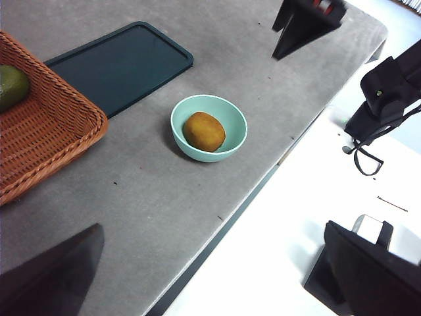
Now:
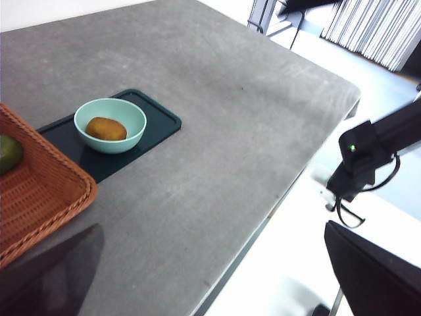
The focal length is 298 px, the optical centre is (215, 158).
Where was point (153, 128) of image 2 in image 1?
[163, 64]
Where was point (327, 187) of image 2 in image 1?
[345, 130]
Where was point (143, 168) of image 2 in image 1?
[155, 106]
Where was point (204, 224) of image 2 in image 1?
[217, 163]
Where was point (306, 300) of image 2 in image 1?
[318, 237]
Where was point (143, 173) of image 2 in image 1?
[154, 110]
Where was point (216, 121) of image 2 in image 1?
[230, 58]
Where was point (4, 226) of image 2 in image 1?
[16, 158]
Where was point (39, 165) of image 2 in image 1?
[48, 98]
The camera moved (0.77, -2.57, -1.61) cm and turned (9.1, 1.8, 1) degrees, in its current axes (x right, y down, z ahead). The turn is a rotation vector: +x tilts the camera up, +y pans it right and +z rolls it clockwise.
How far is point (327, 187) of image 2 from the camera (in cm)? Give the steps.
Match in image 1: (345, 130)
Lens distortion: small
With the camera's turn undone = (345, 130) rotated by (-9.1, -1.8, -1) degrees = (334, 175)
Shift in y = 175 - 187 = -12 px
Pixels from centre = 175 - 158 = 17 px
Depth = (focal length * move down - pixels from centre * move ahead) / shift = (298 * (-2.57) - 17 * (-1.61)) / (-12) = (-765.86 - (-27.37)) / (-12) = -738.49 / (-12) = 61.5 cm
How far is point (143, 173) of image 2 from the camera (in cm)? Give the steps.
Match in image 1: (154, 110)
Lens distortion: small
With the camera's turn undone = (154, 110) rotated by (-9.1, -1.8, -1) degrees = (145, 159)
Shift in y = 159 - 173 = -14 px
Pixels from centre = 159 - 158 = 1 px
Depth = (focal length * move down - pixels from centre * move ahead) / shift = (298 * (-2.57) - 1 * (-1.61)) / (-14) = (-765.86 - (-1.61)) / (-14) = -764.25 / (-14) = 54.6 cm
